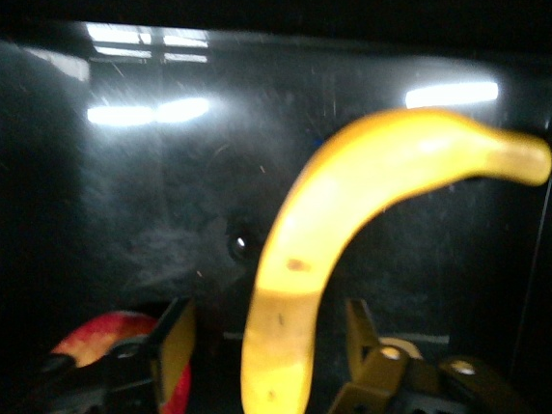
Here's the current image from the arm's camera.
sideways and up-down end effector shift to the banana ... 4.8cm to the right, then 7.6cm up
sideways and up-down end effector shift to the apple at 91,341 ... 8.2cm to the left, then 0.9cm down
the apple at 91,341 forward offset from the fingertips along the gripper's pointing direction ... 0.5cm
